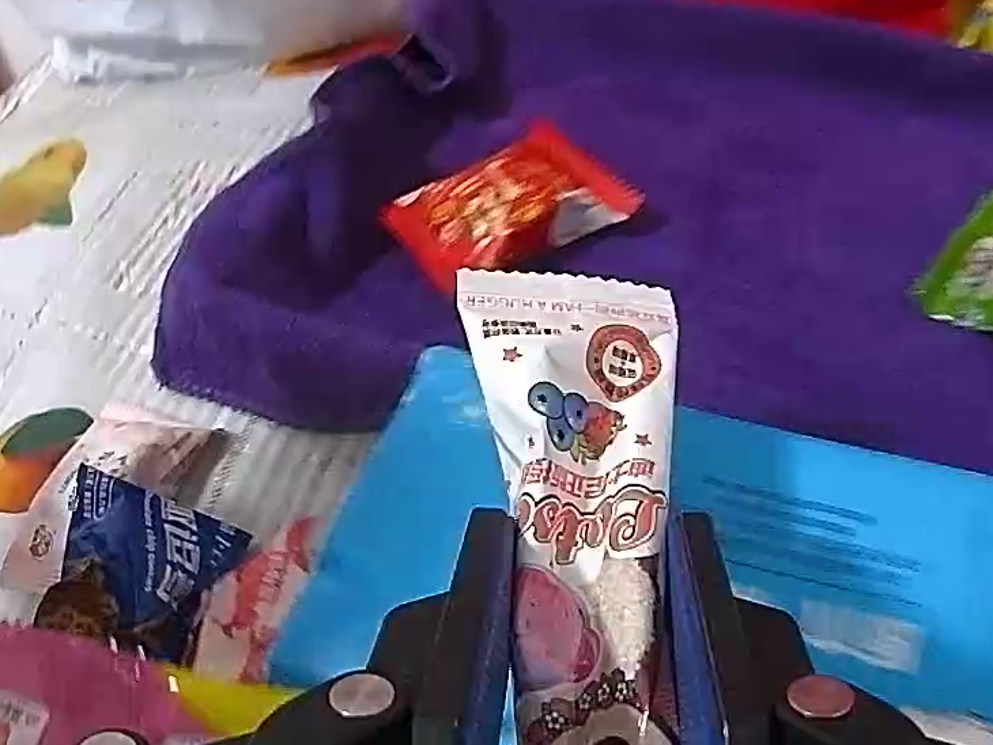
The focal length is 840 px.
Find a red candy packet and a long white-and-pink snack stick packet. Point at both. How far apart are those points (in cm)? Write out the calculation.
Red candy packet: pixel (513, 203), depth ~ 26.7 cm
Long white-and-pink snack stick packet: pixel (595, 529), depth ~ 11.1 cm
Difference in the image plane ~ 7.1 cm
Depth difference = 26.7 - 11.1 = 15.6 cm
Total distance = sqrt(difference in the image plane**2 + depth difference**2) = sqrt(7.1**2 + 15.6**2) = 17.1 cm
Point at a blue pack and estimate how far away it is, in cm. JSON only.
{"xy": [891, 544], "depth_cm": 14.9}
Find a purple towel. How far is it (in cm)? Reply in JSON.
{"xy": [778, 162], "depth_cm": 30.9}
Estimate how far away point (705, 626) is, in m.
0.089
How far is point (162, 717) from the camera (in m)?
0.114
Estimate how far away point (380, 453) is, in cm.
17.1
